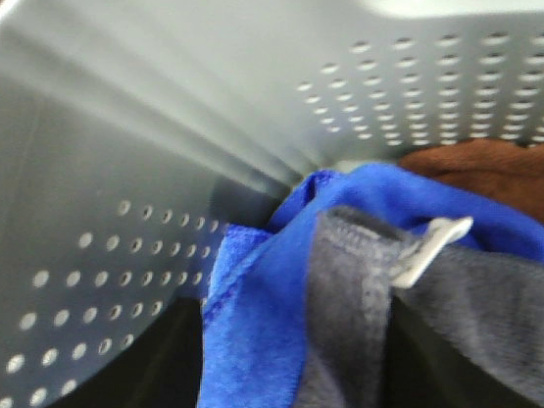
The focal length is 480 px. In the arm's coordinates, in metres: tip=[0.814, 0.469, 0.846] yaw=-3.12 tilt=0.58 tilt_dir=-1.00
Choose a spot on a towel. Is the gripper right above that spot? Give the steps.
Towel: at (354, 326)
Going straight down, the gripper lands at: (300, 325)
Error right in the picture ≈ 0.017 m
Error up in the picture ≈ 0.002 m
Picture right, in the arm's axes = (cos(yaw), sin(yaw)) = (cos(-3.12), sin(-3.12)) = (-1.000, -0.022)
Picture up, in the arm's axes = (-sin(yaw), cos(yaw)) = (0.022, -1.000)
Move = error right × picture right + error up × picture up = 0.017 × (-1.000, -0.022) + 0.002 × (0.022, -1.000) = (-0.017, -0.002) m
Goal = tip + move = (0.814, 0.469) + (-0.017, -0.002) = (0.797, 0.467) m
Length of the move = √((-0.017)² + (-0.002)²) = 0.017 m
Lined up (within 0.02 m)? 0.017 < 0.02, so yes
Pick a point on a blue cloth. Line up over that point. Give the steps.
Blue cloth: at (251, 345)
Going straight down, the gripper lands at: (300, 325)
Error right in the picture ≈ -0.015 m
Error up in the picture ≈ -0.008 m
Picture right, in the arm's axes = (cos(yaw), sin(yaw)) = (cos(-3.12), sin(-3.12)) = (-1.000, -0.022)
Picture up, in the arm's axes = (-sin(yaw), cos(yaw)) = (0.022, -1.000)
Move = error right × picture right + error up × picture up = -0.015 × (-1.000, -0.022) + (-0.008) × (0.022, -1.000) = (0.015, 0.008) m
Goal = tip + move = (0.814, 0.469) + (0.015, 0.008) = (0.829, 0.477) m
Length of the move = √(0.015² + 0.008²) = 0.017 m
Already lined up (within 0.02 m)? 0.017 < 0.02, so yes
